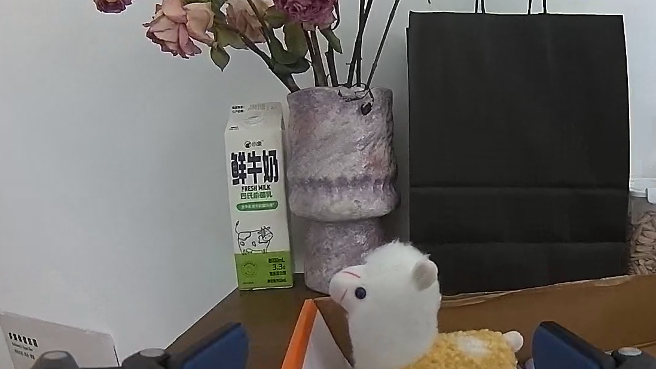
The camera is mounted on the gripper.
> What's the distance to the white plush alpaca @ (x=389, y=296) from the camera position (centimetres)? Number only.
24.5
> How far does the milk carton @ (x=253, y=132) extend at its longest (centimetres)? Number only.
23.0
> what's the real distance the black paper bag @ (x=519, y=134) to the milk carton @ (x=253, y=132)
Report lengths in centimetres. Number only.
30.9
